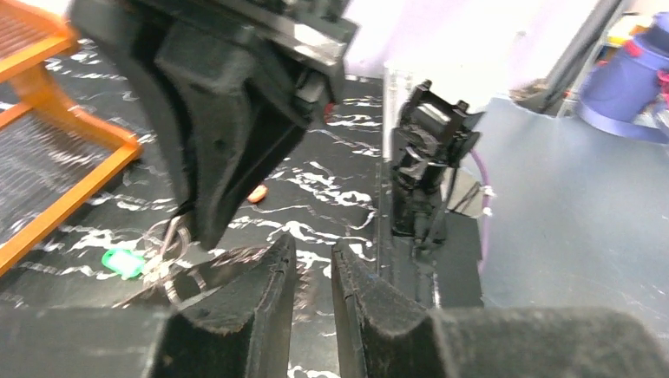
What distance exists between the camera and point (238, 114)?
0.102 metres

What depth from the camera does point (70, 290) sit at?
357 mm

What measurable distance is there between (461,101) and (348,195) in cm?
18.3

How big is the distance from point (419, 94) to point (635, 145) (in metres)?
0.524

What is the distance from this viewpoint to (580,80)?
68.5 centimetres

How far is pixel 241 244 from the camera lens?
1.390ft

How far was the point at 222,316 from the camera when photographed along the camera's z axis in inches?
2.72

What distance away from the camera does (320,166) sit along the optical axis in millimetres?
524

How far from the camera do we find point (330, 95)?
0.498 feet

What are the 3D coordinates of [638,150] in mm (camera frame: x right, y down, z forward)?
(533, -67, 678)

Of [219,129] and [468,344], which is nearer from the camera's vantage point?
[468,344]

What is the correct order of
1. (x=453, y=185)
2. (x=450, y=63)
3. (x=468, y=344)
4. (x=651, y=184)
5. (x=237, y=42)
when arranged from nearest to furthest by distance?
(x=468, y=344) < (x=237, y=42) < (x=450, y=63) < (x=453, y=185) < (x=651, y=184)

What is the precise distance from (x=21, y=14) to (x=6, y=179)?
191 millimetres

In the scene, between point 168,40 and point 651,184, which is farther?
point 651,184

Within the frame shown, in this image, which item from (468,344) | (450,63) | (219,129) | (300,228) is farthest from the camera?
(300,228)

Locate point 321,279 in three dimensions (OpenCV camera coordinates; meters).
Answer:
(-0.015, 0.100, 0.412)

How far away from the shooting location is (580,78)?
68.3 cm

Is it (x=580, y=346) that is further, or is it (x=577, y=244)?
(x=577, y=244)

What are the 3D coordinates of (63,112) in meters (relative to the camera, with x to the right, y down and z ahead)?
(-0.345, -0.098, 0.461)

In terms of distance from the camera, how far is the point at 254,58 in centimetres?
9.1

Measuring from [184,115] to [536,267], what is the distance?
477mm

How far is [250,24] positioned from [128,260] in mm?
369

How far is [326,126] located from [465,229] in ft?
0.826
